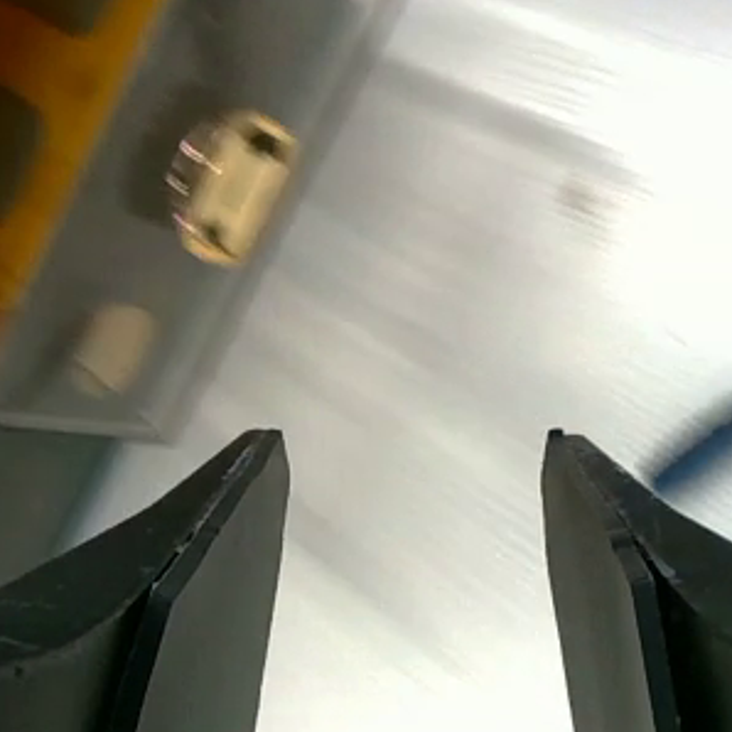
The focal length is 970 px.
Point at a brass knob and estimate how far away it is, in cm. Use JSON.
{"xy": [224, 185], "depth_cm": 24.5}
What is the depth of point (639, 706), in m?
0.084
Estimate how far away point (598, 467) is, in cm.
12.2
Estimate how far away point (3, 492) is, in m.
0.383
